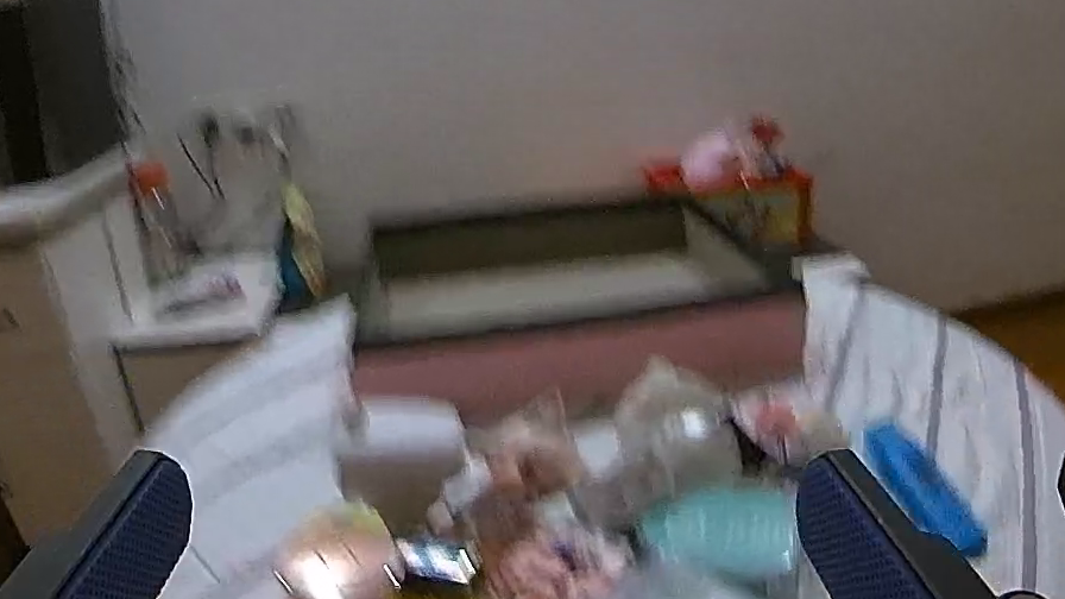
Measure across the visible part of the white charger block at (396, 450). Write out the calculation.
Actual size ≈ 4.9 cm
Edge pixels: (351, 416), (443, 485)
Size in pixels = √((443 − 351)² + (485 − 416)²) = 115 px
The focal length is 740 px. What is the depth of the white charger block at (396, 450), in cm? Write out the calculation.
Depth = focal length × actual size ÷ size in pixels = 740 × 4.9 ÷ 115 = 31.5 cm
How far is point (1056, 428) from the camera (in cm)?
31.6
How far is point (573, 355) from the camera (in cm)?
42.7
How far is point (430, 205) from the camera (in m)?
1.62
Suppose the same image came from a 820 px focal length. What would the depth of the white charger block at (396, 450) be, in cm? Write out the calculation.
Depth = focal length × actual size ÷ size in pixels = 820 × 4.9 ÷ 115 = 34.9 cm
